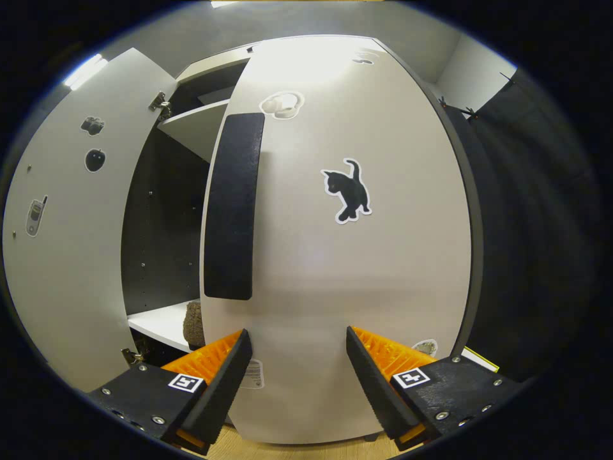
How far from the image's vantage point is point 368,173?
15.6cm

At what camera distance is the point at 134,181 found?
10.48 inches

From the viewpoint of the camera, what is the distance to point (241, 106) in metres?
0.167

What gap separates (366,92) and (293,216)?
0.183 meters

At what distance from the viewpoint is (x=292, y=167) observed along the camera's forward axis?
0.156 m

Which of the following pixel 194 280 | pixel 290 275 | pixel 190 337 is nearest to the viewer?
pixel 290 275

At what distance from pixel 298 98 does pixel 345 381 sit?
311 mm

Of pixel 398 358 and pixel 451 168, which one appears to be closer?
pixel 398 358

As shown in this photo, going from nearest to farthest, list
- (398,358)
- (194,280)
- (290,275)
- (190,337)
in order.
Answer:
1. (398,358)
2. (290,275)
3. (190,337)
4. (194,280)

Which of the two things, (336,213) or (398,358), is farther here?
(336,213)

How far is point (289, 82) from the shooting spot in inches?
6.82

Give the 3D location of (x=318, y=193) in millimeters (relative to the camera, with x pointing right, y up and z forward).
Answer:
(10, 32, 154)

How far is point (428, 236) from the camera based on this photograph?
150 millimetres

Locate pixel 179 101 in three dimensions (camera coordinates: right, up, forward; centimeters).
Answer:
(-30.2, 36.3, 32.6)

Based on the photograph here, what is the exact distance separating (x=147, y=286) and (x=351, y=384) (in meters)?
0.404

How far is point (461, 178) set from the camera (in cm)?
15.8

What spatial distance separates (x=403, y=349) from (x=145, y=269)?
43.5 cm

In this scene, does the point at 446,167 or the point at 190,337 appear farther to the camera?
the point at 190,337

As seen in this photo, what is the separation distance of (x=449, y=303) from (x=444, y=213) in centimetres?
9.4

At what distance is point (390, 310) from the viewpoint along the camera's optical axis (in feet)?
0.465

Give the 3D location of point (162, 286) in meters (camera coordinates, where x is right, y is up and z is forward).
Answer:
(-0.317, -0.141, 0.352)

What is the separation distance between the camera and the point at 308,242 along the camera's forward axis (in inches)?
5.86

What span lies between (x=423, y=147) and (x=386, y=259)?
0.426 feet
